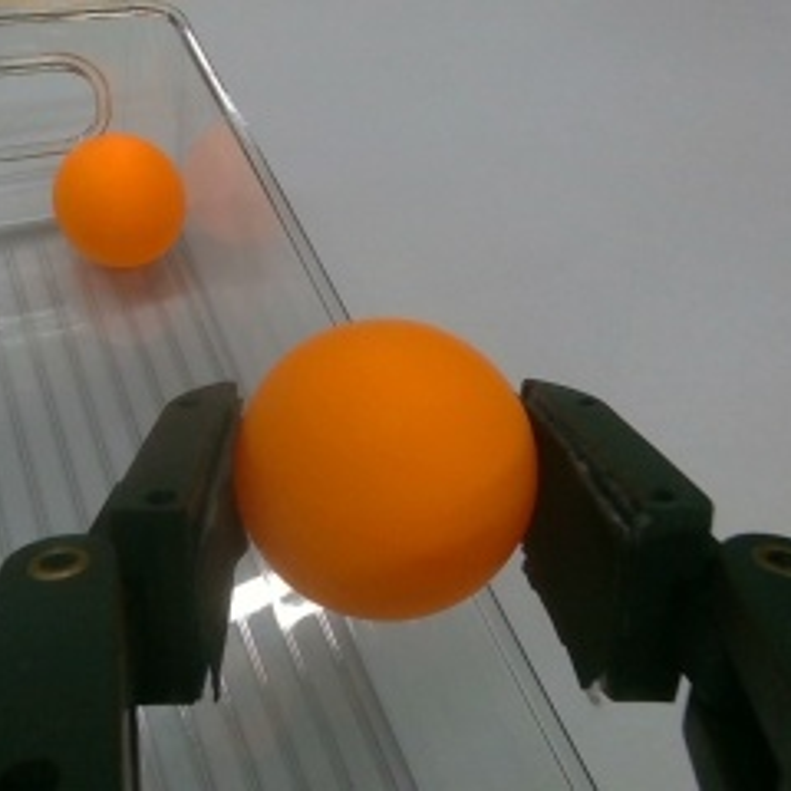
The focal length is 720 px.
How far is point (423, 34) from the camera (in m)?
0.337
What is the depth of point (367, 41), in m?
0.327
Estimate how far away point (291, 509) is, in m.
0.083
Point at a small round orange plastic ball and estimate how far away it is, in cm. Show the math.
Position in the image: (117, 186)
Edges: (118, 133), (118, 268)
Apparent size = 268 − 133 = 135 px
Physical size ≈ 3.9 cm
Depth = focal length × physical size / apparent size = 720 × 3.9 / 135 = 20.8 cm
